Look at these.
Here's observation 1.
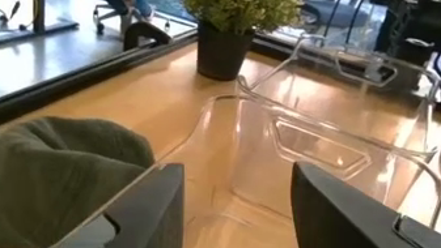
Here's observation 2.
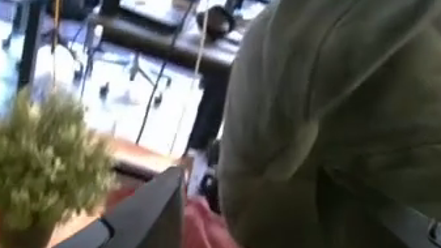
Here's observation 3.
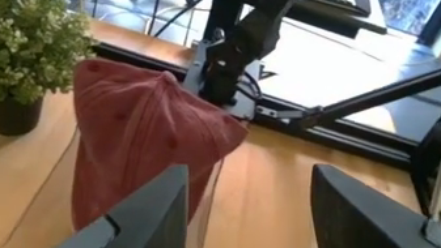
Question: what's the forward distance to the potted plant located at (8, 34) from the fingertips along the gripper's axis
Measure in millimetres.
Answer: Around 340 millimeters forward.

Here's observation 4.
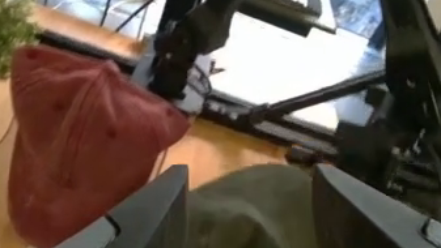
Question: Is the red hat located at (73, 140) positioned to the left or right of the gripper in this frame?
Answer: I'd say left.

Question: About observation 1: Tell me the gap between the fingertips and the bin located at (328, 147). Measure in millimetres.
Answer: 238 millimeters in a straight line.

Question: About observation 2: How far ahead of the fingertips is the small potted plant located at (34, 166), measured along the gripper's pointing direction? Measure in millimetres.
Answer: Looks like 308 millimeters.

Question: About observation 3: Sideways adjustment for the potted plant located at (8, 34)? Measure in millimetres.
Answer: Best guess: 211 millimeters to the left.

